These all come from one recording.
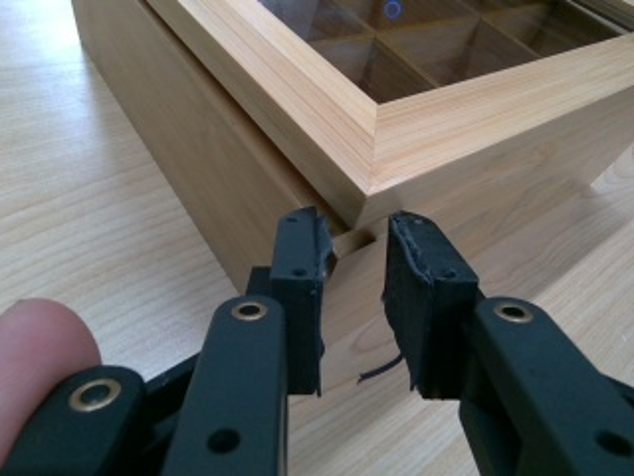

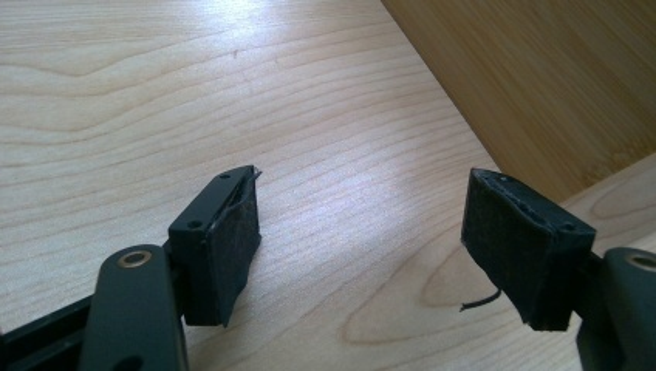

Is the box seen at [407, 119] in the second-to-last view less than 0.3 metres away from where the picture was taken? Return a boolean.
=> True
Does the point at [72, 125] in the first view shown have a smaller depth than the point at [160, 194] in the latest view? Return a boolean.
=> False
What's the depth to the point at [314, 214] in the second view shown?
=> 0.113 metres.
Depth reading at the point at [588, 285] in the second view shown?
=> 0.064 metres.
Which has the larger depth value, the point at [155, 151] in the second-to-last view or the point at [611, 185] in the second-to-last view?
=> The point at [611, 185] in the second-to-last view.
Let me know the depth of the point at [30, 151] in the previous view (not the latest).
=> 0.194 metres.
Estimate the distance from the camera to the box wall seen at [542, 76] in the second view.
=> 0.116 metres.
